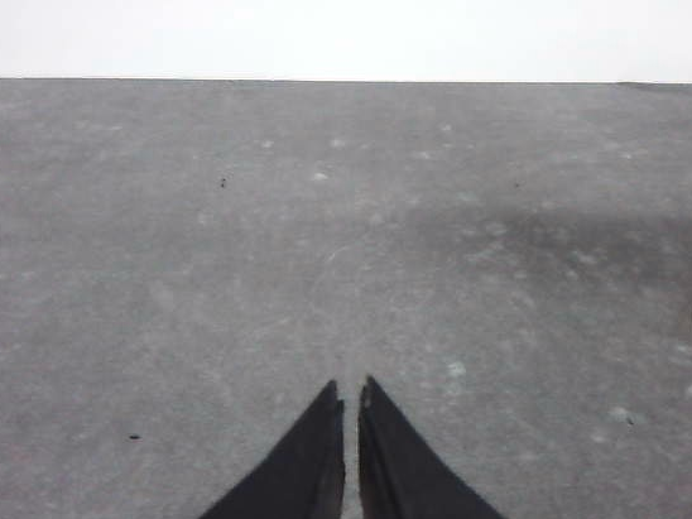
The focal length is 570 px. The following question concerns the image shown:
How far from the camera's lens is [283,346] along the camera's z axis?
0.992ft

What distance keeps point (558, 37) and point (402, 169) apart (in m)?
0.339

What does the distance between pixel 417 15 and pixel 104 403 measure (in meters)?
0.562

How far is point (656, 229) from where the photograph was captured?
0.412 m

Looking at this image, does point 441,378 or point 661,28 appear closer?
point 441,378

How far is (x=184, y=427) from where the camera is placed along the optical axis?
0.257 meters

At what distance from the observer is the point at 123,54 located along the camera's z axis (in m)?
0.677

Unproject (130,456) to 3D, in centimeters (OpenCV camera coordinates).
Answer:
(-9.1, 8.3, 24.4)

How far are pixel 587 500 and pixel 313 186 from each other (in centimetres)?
30.5

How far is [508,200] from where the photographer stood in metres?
0.448

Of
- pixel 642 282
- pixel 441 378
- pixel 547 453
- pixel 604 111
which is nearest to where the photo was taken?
pixel 547 453

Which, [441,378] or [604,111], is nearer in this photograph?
[441,378]

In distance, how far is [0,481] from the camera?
23.3 cm

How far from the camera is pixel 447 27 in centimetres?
67.3

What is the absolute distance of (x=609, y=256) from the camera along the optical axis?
1.251ft

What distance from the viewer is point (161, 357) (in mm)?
294

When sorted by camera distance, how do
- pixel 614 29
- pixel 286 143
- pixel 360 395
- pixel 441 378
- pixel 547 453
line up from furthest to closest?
pixel 614 29, pixel 286 143, pixel 441 378, pixel 547 453, pixel 360 395

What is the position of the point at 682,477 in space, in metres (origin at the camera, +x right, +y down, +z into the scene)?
(0.140, 0.091, 0.239)

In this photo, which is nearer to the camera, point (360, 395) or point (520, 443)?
point (360, 395)

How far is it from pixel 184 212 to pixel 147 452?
21.2 cm

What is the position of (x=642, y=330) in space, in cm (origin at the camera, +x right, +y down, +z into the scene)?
(16.4, 3.9, 31.8)

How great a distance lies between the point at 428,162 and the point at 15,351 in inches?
13.63

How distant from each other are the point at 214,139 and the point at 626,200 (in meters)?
0.361
